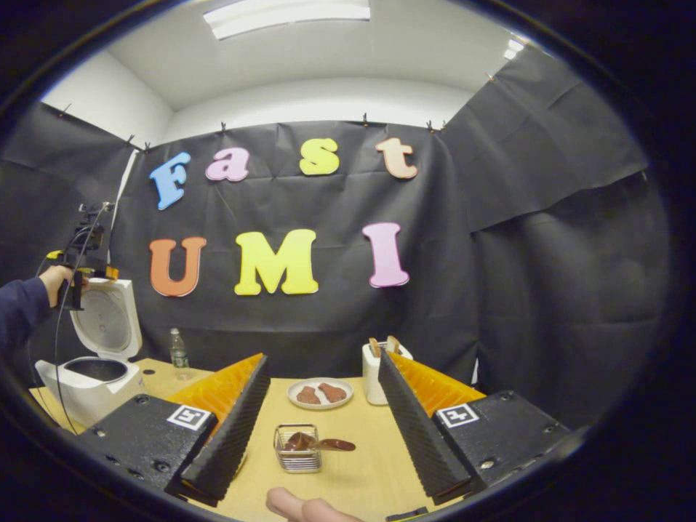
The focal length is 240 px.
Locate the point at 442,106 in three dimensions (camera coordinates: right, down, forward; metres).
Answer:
(1.007, -1.736, 1.683)

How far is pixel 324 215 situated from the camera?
3.383 ft

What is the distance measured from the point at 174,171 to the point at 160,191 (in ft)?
0.516

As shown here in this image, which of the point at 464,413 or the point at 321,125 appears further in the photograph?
the point at 321,125

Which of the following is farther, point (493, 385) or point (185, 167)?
point (185, 167)

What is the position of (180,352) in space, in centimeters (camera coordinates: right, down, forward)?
(-58.4, 37.3, 60.4)

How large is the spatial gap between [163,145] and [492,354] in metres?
2.283

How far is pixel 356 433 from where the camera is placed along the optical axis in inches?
15.65

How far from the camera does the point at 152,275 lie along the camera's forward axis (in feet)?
2.711

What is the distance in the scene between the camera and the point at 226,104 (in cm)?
159.9

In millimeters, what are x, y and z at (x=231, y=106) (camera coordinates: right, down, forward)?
(-1074, -1753, 1583)

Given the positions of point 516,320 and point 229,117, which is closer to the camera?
point 516,320

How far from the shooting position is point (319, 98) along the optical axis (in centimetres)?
160.6

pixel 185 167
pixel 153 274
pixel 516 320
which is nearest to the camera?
pixel 516 320

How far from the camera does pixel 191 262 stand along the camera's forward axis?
888 mm

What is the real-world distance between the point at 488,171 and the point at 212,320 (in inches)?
56.55

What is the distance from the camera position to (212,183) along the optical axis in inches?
39.00

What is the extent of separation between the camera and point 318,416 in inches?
18.78

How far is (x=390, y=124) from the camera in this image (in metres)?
1.205

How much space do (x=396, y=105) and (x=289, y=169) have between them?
4.651ft

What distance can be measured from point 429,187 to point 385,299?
646 mm

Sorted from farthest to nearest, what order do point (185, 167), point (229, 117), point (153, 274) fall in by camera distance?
point (229, 117) > point (185, 167) > point (153, 274)

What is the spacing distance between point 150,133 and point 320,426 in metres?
2.767
